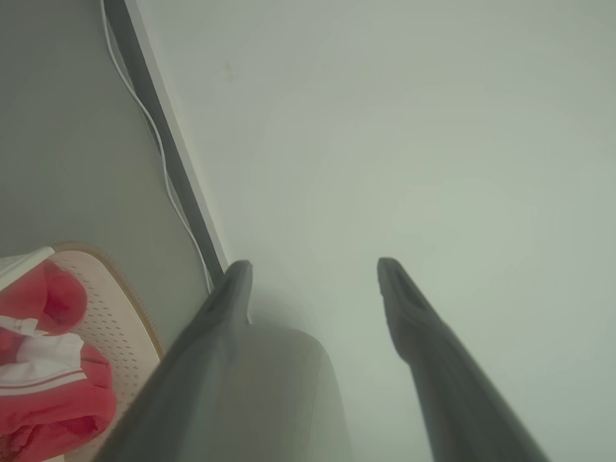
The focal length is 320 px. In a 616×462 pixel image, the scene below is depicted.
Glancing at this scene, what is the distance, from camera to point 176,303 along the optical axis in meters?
0.715

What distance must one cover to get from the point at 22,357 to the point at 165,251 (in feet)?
1.115

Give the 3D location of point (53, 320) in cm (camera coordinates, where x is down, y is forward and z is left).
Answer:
(10.0, 35.0, 28.4)

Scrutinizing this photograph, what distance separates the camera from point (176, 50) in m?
0.580

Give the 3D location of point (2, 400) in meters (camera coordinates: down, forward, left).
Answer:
(0.185, 0.336, 0.333)

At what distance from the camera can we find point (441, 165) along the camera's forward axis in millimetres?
579

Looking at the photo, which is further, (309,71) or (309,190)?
(309,190)

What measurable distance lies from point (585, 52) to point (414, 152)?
11.24 inches

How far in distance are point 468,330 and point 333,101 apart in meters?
0.606

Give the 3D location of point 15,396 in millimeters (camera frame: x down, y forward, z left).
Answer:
(185, 344, 325)

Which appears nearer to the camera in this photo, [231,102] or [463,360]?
[463,360]

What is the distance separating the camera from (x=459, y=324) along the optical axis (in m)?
0.744

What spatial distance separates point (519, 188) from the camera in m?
0.556

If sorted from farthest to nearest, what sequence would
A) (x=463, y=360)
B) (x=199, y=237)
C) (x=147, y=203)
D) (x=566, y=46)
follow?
(x=199, y=237)
(x=147, y=203)
(x=566, y=46)
(x=463, y=360)

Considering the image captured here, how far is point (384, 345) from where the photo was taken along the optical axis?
34.30 inches

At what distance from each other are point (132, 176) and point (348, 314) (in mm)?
602

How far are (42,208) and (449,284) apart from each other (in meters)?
0.761

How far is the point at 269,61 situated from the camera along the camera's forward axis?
55.4 centimetres

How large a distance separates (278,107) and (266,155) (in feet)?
0.338

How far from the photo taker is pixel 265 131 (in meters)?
0.628

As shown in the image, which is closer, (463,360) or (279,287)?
(463,360)

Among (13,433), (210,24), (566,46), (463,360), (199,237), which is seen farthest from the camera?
(199,237)

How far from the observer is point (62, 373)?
376mm
